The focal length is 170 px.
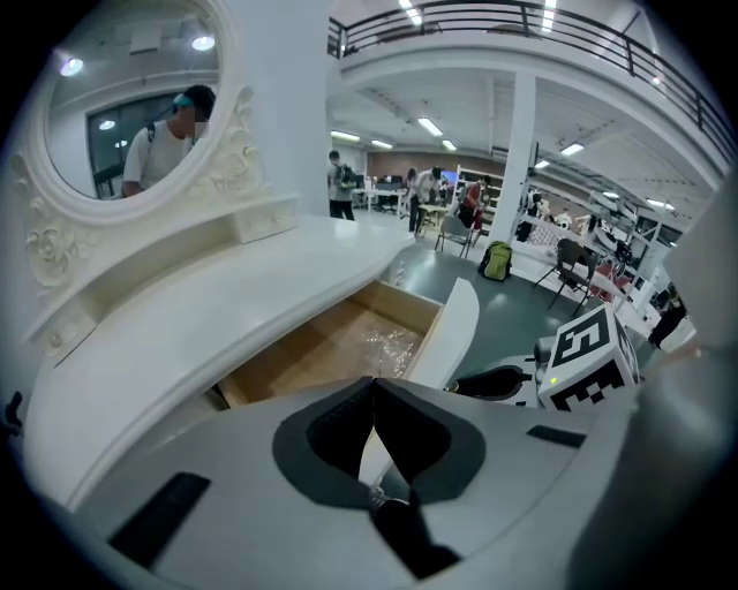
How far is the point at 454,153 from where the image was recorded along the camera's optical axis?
14.550 feet

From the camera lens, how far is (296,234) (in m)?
0.410

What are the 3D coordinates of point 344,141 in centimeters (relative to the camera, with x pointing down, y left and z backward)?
(-445.3, 76.8, -411.6)

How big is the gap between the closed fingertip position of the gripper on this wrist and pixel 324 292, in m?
0.137

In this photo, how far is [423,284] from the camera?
167.4cm

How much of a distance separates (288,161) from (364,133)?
18.603 ft

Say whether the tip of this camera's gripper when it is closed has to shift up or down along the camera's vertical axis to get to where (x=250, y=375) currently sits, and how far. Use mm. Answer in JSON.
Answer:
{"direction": "down", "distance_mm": 87}

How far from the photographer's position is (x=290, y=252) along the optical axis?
31.6cm

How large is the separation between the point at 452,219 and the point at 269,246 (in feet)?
8.753

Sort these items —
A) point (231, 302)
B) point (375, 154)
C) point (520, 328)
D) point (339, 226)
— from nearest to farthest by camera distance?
point (231, 302) < point (339, 226) < point (520, 328) < point (375, 154)

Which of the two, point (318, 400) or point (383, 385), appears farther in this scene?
point (383, 385)

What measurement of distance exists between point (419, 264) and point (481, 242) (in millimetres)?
2443

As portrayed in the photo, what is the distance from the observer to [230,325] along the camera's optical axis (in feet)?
0.521

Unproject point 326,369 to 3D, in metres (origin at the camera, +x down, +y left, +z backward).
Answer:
(0.130, 0.073, -0.274)

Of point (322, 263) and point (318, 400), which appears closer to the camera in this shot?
point (318, 400)

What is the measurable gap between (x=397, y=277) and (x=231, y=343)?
0.394m

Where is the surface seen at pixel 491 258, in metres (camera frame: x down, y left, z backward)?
(-0.381, -1.371, -1.712)

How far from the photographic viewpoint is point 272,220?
0.384 metres

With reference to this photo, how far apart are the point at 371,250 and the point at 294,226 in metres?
0.274

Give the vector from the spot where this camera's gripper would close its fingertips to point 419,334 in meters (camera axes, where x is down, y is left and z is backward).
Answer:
(0.033, -0.091, -0.228)

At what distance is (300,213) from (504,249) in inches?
81.09

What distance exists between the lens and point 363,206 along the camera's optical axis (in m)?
5.353

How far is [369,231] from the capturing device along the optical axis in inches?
17.16

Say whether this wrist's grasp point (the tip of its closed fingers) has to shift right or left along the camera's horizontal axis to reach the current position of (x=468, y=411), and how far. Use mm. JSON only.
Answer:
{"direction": "right", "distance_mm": 32}

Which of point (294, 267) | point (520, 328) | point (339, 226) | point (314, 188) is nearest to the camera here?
point (294, 267)

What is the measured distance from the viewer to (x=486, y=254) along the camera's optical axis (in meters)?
1.798

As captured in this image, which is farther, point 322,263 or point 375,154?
point 375,154
